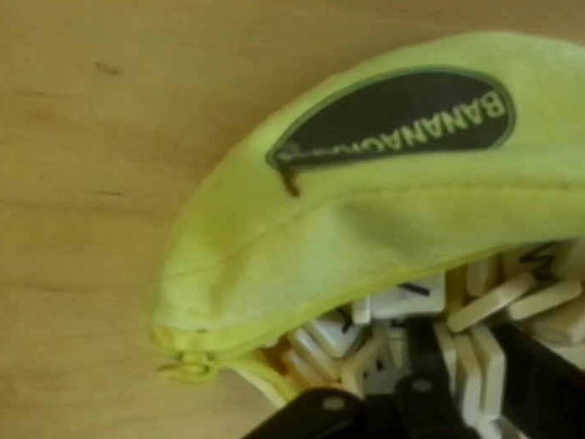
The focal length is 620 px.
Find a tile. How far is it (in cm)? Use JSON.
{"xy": [561, 292], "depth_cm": 15.5}
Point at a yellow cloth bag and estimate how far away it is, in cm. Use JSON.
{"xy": [493, 141], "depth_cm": 12.6}
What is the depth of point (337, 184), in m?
0.115
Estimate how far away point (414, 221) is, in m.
0.117
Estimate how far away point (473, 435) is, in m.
0.102
